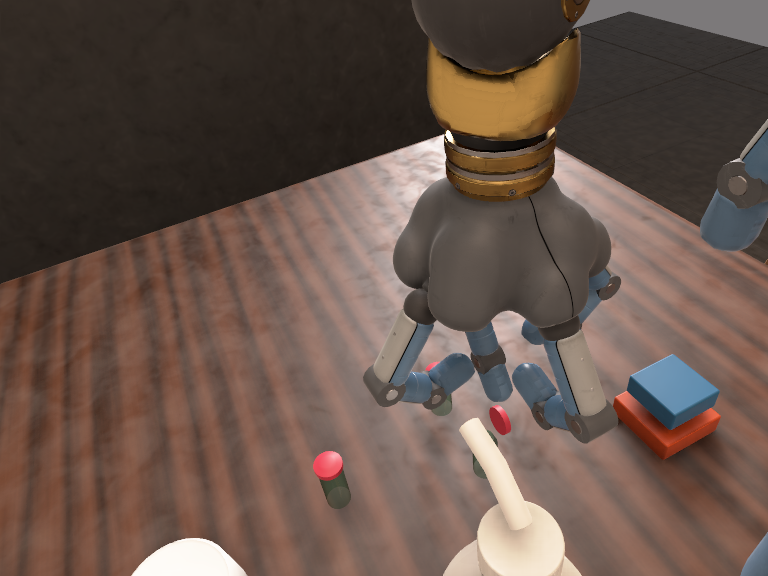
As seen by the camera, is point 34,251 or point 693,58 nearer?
point 34,251

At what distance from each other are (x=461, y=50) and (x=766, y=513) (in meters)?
0.447

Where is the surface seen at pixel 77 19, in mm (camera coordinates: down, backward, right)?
(-578, -1217, -659)

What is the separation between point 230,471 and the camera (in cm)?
54.9

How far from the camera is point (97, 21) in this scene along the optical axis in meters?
1.234

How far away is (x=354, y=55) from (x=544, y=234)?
136.7cm

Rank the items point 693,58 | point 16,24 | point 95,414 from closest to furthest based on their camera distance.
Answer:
point 95,414 < point 16,24 < point 693,58

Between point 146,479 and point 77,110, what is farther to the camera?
point 77,110

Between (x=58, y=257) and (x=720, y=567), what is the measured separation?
155.2cm

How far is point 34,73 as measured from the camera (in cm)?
123.7

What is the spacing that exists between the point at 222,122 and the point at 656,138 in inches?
74.37

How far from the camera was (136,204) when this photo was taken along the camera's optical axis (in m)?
1.491

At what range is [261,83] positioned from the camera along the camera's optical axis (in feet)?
4.785

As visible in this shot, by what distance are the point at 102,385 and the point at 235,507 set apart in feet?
0.829

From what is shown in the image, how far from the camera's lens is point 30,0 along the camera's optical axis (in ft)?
3.822

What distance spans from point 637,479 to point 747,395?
0.152 metres

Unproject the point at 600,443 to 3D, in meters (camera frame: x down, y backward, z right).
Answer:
(0.144, -0.523, 0.200)

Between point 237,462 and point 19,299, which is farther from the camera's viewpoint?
point 19,299

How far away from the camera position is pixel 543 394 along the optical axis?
36.9 centimetres

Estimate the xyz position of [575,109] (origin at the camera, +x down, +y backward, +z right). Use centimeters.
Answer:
(-87.1, -275.9, 93.4)

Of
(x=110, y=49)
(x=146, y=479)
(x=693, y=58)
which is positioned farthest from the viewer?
(x=693, y=58)

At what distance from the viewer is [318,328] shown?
27.05 inches

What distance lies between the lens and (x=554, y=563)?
26.6cm
